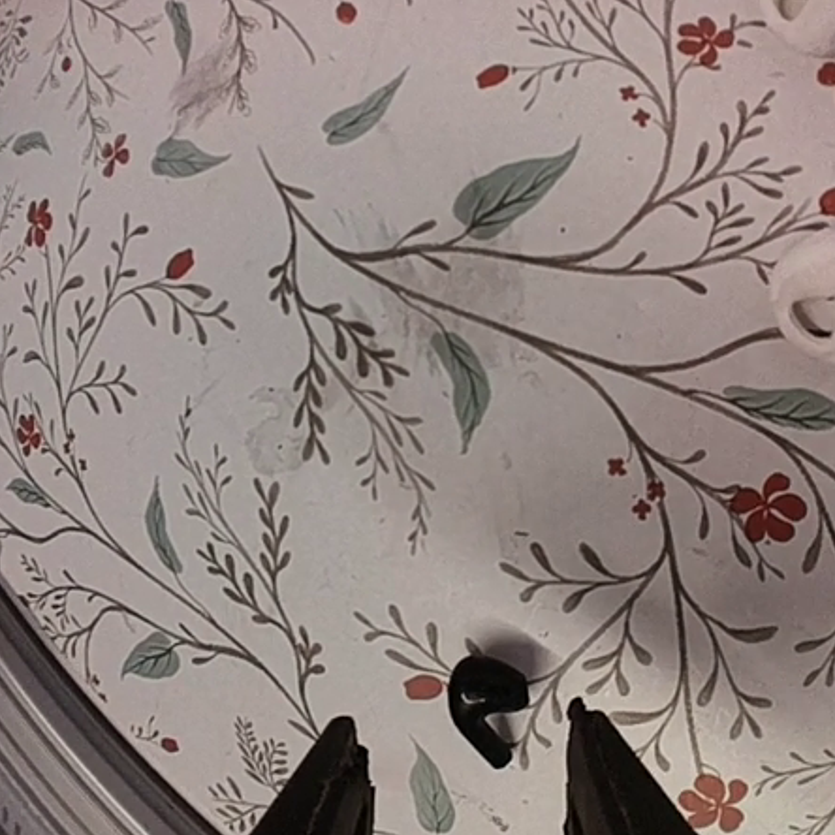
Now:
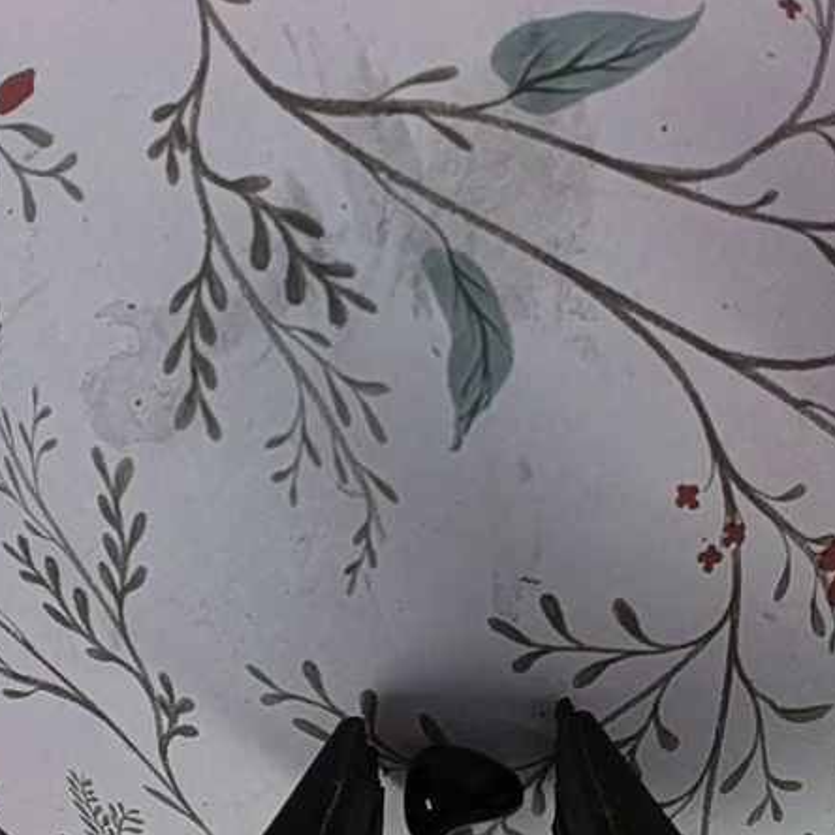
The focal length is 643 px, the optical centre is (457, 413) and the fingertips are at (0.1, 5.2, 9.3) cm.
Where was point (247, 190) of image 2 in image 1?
[329, 313]
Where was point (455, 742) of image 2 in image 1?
[490, 659]
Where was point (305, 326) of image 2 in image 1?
[371, 389]
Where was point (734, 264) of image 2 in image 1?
[622, 307]
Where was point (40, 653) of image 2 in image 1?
[220, 625]
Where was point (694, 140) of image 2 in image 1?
[584, 232]
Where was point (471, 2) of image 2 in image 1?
[437, 177]
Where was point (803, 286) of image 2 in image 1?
[676, 311]
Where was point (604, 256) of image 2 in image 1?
[536, 320]
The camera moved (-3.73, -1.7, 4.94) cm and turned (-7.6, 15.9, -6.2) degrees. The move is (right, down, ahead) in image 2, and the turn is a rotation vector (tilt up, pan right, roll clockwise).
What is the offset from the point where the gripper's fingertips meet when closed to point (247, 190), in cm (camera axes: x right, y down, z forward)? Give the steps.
Same point in image 1: (329, 313)
Lens distortion: too large to triangulate
Depth by eye: about 8.5 cm
Right of the camera: about -3.0 cm
Down from the camera: about -3.2 cm
Offset = (right, down, depth) - fingertips = (-3.0, -3.2, 8.5) - (0.1, 5.2, 9.3) = (-3.1, -8.4, -0.8) cm
Would the fingertips close on that exact spot? no
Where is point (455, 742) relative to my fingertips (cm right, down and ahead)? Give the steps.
Same point in image 1: (490, 659)
Lens distortion: large, but it mostly cancels out here
With the camera's turn undone = (490, 659) rotated by (7.6, -15.9, 6.2) degrees = (289, 563)
Parallax in y = 563 - 742 = -179 px
Pixels from centre = 563 - 413 = 150 px
Depth = (focal length * move down - pixels from centre * move ahead) / parallax = (643 * (-1.7) - 150 * 4.94) / (-179) = (-1093.1 - 741) / (-179) = -1834.1 / (-179) = 10.2 cm
Right of the camera: about 0.0 cm
Down from the camera: about 5.7 cm
Offset = (right, down, depth) - fingertips = (0.0, 5.7, 10.2) - (0.1, 5.2, 9.3) = (-0.1, 0.5, 0.9) cm
Would the fingertips close on that exact spot? maybe
